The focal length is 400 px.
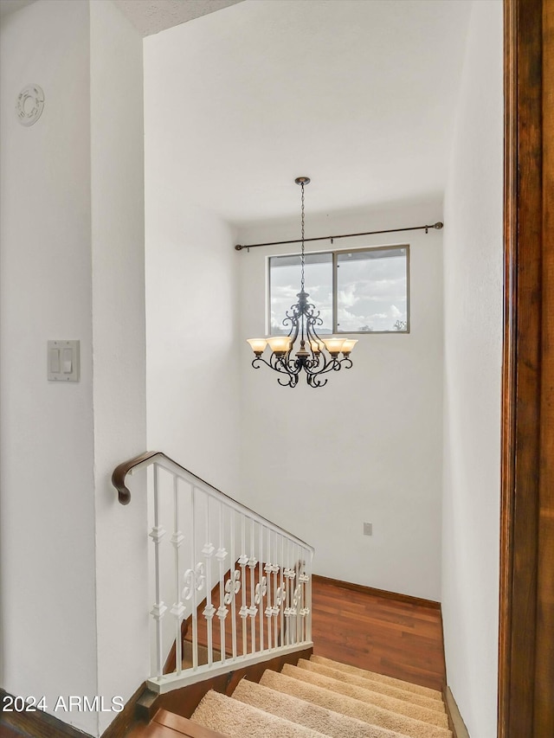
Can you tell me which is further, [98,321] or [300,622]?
[300,622]

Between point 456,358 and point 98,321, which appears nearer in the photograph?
point 98,321

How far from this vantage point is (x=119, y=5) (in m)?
1.25

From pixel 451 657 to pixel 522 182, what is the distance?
2.74m

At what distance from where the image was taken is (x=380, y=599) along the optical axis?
389cm

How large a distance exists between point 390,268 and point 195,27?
274 centimetres

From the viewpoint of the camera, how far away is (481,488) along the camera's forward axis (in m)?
1.32

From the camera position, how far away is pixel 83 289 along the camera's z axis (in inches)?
46.4

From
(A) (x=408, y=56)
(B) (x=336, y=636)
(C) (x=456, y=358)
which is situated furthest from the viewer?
(B) (x=336, y=636)

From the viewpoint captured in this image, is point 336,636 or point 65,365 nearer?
point 65,365

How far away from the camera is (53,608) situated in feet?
4.08

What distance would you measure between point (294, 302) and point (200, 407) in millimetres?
1565

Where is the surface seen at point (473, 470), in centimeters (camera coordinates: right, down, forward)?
(75, 39, 153)

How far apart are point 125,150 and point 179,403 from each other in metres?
2.25

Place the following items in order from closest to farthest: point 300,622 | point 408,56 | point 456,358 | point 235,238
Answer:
point 408,56
point 456,358
point 300,622
point 235,238

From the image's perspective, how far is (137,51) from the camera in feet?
4.43

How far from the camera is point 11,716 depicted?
130 cm

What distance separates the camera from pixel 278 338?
2.68 metres

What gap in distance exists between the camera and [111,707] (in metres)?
1.23

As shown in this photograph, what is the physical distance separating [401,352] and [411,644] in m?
2.52

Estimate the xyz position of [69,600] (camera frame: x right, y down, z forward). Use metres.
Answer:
(-0.63, 0.71, 1.22)

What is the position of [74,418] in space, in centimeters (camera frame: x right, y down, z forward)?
(-61, 15, 120)

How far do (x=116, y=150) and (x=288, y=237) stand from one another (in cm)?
300
